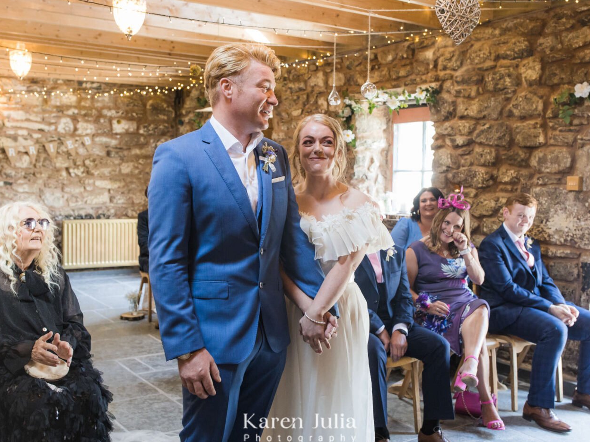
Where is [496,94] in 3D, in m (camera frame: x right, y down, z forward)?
(1.44, -0.90, 4.37)

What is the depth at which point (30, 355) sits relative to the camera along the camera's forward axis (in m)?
2.30

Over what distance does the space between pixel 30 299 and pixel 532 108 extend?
3324mm

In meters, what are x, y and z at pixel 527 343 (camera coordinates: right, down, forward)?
(1.41, 0.75, 3.69)

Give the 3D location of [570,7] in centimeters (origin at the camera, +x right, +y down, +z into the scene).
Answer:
(175, -135, 387)

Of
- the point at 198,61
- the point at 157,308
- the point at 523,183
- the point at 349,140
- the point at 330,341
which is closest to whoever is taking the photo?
the point at 157,308

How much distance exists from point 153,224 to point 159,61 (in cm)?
582

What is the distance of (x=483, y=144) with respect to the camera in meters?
4.47

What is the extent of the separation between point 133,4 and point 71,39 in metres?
2.61

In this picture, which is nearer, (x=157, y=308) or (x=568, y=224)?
(x=157, y=308)

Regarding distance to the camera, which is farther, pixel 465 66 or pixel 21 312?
pixel 465 66

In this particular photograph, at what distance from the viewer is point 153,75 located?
7833mm

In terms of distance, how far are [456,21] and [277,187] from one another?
210cm

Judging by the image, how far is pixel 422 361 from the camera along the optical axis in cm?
330

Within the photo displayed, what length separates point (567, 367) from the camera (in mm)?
4045

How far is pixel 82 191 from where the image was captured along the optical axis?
8.42 m

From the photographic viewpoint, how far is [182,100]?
29.3 ft

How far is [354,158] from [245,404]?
406 cm

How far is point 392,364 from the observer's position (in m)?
3.21

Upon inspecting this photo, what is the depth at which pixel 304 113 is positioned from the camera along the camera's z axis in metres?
6.29

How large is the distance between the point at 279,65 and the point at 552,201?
283 cm

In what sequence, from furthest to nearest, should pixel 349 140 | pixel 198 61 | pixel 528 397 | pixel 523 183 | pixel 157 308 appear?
pixel 198 61
pixel 349 140
pixel 523 183
pixel 528 397
pixel 157 308
